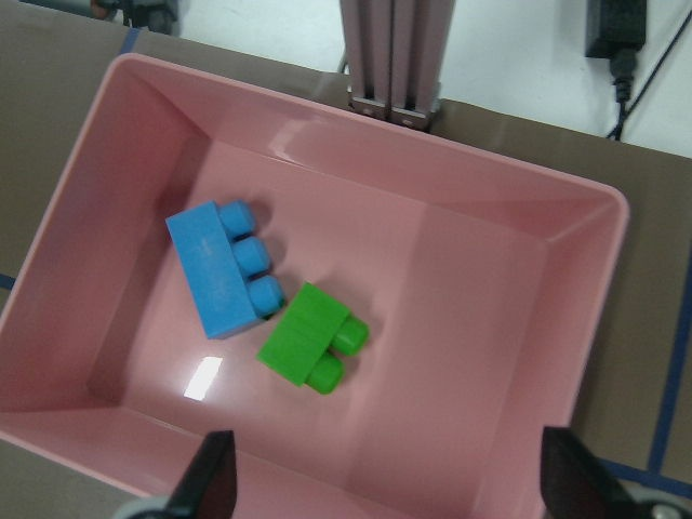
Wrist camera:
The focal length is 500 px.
Question: In the gripper's frame, what is the left/right and up/down move toward the blue block at (224, 260) in inches?
Answer: Left 4.0 in and up 1.4 in.

Question: How far back from the lens is the blue block at (224, 260) in inches?
Answer: 14.0 in.

Question: Along the gripper's forward direction, how far do the fingertips have left to the green block at (316, 324) in inches?
Answer: 7.4 in.

Question: Is the green block at (316, 324) located at the right of the gripper, in this picture? Write 1 for yes and 0 for no.
Answer: 0

